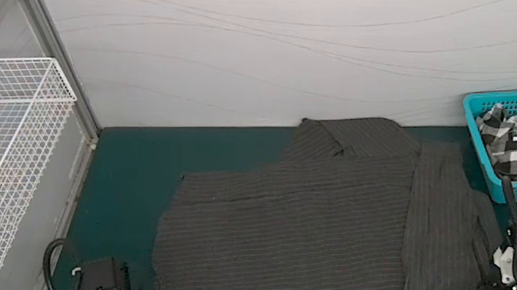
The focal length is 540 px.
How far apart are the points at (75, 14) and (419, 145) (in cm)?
76.1
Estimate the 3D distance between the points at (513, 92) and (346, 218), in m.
0.47
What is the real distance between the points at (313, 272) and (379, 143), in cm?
36.3
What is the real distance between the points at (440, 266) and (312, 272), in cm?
24.0
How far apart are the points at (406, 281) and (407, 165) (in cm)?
29.1
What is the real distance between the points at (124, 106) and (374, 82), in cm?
57.5
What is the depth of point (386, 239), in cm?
103.8
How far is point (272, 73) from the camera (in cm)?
115.1
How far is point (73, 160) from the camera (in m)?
1.22
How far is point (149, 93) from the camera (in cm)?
120.4
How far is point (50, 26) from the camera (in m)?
1.05
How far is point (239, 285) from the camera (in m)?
0.98
